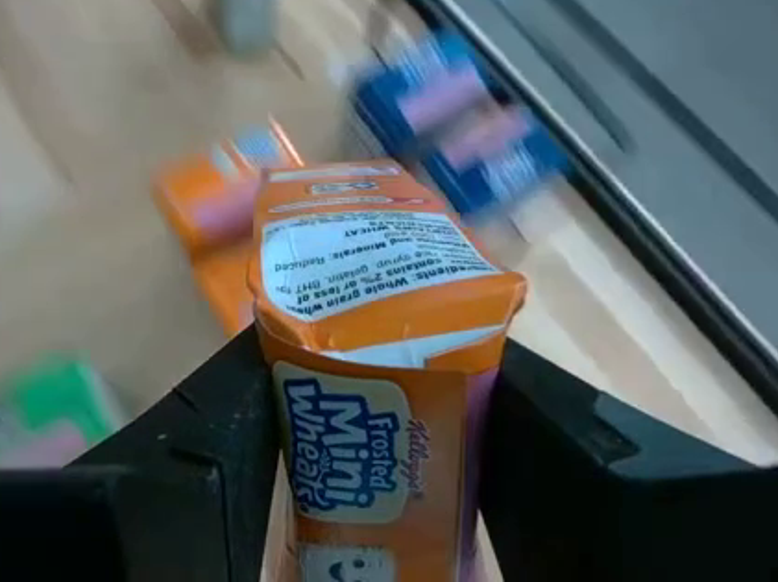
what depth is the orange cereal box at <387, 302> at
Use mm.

80 mm.

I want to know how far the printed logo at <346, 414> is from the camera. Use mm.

79 mm.

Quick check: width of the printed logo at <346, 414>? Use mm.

17 mm.

